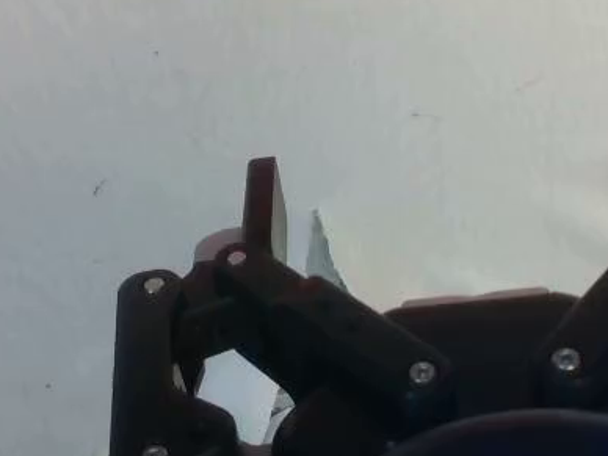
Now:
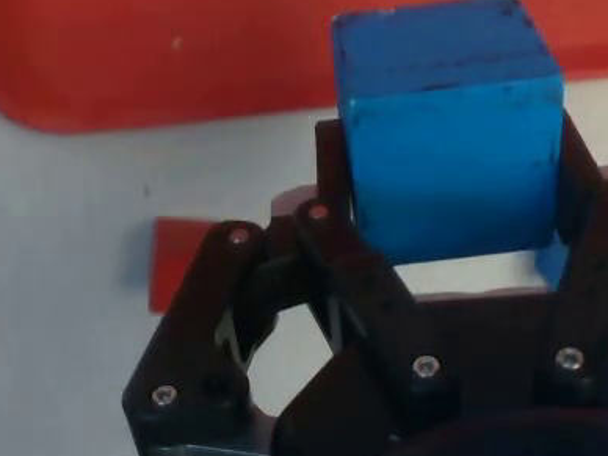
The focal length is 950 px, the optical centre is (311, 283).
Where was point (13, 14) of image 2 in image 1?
out of view
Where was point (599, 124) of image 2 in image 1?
out of view
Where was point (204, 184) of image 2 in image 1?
out of view
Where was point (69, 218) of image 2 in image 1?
out of view
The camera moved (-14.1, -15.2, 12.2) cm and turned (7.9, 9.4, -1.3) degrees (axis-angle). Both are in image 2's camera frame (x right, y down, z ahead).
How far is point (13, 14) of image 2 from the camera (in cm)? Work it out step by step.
Same point in image 1: out of view, so can't triangulate
Estimated depth ≈ 34.0 cm
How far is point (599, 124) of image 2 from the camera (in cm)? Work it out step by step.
Same point in image 1: out of view, so can't triangulate
Estimated depth ≈ 40.4 cm
